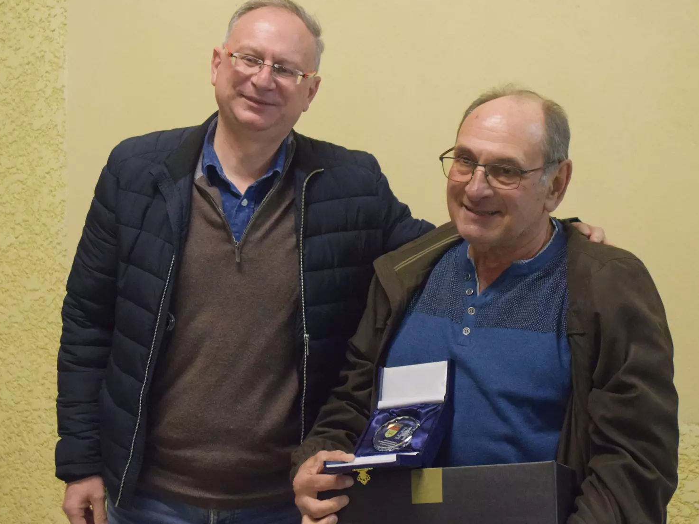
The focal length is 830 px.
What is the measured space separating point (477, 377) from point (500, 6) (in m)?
1.08

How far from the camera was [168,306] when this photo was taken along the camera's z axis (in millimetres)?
1482

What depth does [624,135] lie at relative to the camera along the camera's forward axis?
1.90m

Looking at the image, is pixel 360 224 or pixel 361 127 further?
pixel 361 127

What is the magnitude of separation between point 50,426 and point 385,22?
153 cm

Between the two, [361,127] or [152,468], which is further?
[361,127]

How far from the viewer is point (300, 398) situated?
1520 mm

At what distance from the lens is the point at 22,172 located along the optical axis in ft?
7.97

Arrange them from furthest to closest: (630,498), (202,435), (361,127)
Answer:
(361,127) → (202,435) → (630,498)

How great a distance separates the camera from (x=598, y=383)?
1163 mm

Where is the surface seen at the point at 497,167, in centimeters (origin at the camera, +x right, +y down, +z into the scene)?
(22, -14, 125)

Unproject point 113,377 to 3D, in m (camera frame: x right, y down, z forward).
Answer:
(-0.44, 0.22, 1.55)

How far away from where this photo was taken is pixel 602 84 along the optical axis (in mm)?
1900

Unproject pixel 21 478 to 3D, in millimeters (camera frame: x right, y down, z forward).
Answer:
(-1000, 659, 2524)

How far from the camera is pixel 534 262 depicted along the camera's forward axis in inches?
50.5

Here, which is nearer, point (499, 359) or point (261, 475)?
point (499, 359)

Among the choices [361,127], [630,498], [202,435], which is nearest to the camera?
[630,498]

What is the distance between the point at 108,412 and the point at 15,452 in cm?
116

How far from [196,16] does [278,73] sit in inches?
33.9

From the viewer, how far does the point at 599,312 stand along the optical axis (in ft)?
3.84

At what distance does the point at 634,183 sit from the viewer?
6.22 ft

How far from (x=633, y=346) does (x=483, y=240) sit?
271 mm

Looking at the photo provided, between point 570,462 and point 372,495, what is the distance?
0.93 ft
